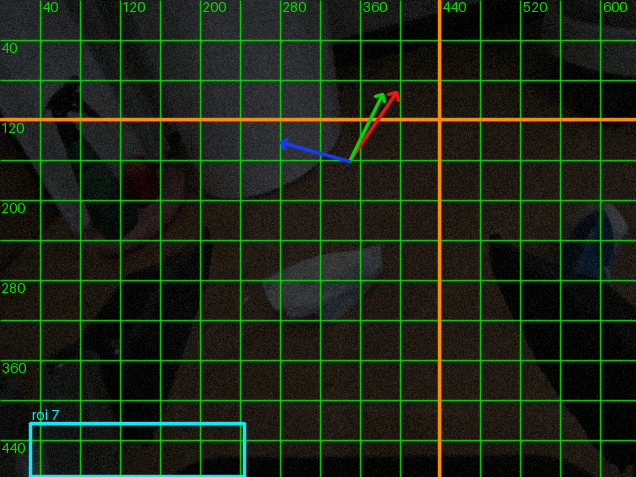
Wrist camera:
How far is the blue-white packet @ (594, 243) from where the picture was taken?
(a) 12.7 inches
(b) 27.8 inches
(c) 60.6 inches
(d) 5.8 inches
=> a
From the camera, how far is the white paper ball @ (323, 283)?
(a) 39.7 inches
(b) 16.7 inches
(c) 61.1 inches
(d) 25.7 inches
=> b
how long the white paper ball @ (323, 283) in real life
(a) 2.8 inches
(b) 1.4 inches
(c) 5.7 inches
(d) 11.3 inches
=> c
